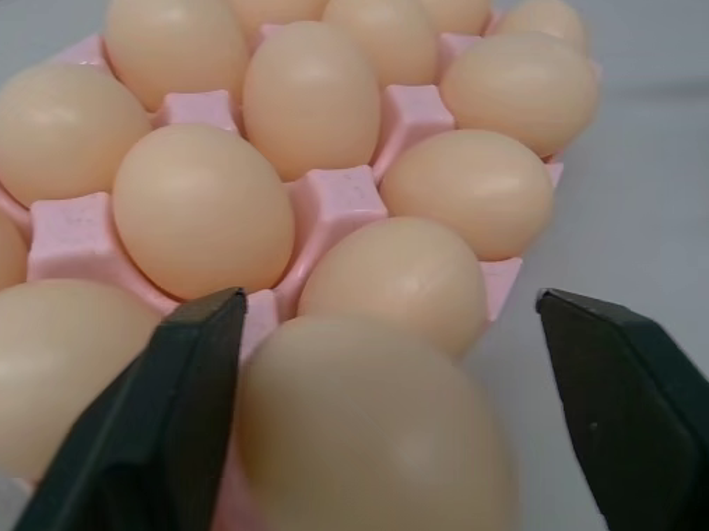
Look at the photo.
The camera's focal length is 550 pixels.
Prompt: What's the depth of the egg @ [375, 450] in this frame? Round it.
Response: 8 cm, roughly.

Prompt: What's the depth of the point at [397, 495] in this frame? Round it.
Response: 8 cm, roughly.

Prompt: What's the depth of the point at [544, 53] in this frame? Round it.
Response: 16 cm, roughly.

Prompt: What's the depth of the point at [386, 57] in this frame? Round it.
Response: 17 cm, roughly.

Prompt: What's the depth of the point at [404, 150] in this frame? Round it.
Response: 16 cm, roughly.

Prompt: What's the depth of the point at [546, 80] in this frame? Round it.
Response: 16 cm, roughly.

